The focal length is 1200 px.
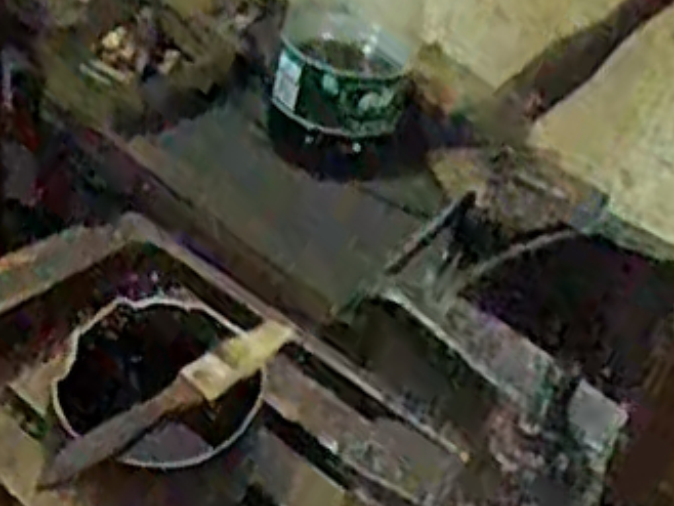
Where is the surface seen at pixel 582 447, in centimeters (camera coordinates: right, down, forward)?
(10.4, 8.3, 52.7)

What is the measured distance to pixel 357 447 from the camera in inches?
23.57

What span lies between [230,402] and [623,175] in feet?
1.393

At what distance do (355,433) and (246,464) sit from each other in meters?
0.060

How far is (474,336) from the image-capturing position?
2.293ft

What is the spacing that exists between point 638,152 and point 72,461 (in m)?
0.507

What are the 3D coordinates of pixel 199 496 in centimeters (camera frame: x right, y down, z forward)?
(-6.5, 11.6, 56.5)

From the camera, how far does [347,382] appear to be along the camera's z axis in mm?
618

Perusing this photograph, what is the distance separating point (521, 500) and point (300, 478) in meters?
0.112

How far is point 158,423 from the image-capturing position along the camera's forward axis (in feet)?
1.826

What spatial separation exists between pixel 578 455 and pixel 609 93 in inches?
16.62

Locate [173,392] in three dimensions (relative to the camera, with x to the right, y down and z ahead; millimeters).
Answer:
(-77, 66, 561)

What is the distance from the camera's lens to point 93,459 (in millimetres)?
543

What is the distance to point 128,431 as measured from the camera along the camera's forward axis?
54.8cm

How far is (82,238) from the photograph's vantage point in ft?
2.433

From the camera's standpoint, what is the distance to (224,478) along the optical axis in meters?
0.571

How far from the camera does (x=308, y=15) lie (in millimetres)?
1786
